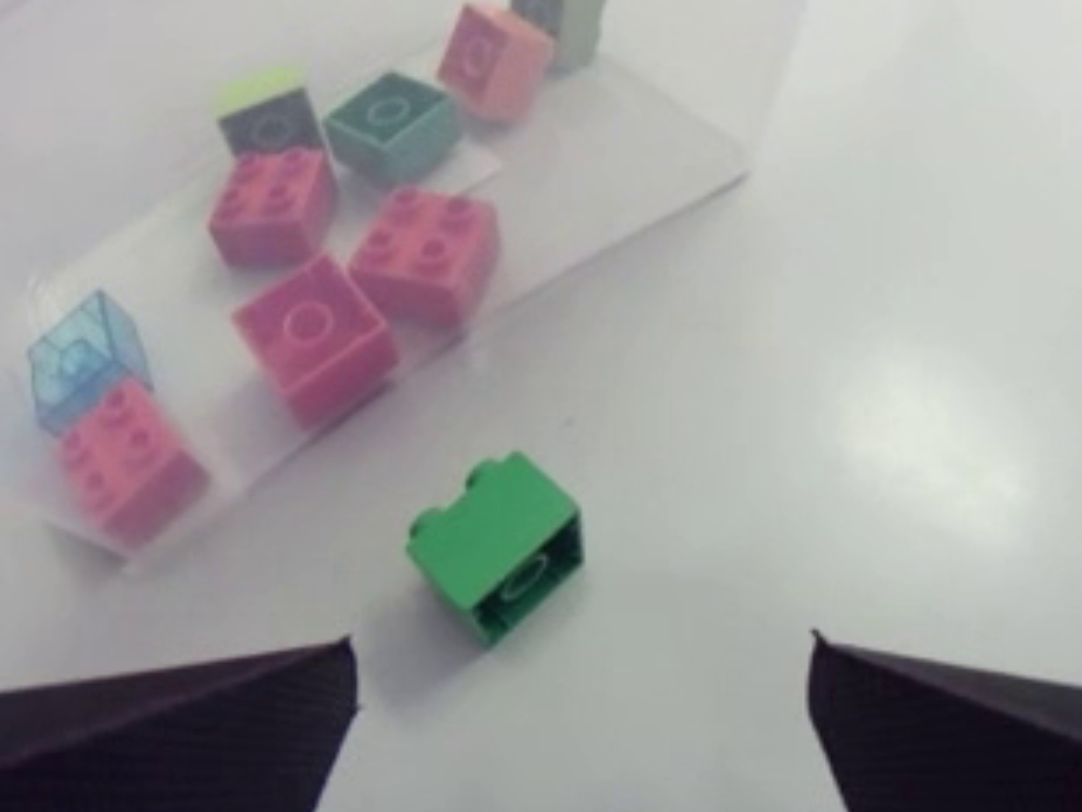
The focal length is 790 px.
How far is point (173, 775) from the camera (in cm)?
6.2
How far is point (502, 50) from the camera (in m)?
0.137
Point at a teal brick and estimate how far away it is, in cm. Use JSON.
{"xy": [393, 124], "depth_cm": 13.6}
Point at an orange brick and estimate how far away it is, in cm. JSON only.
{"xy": [495, 57], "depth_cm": 13.8}
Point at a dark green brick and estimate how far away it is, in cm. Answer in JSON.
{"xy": [498, 544], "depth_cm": 15.5}
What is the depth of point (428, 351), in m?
0.207
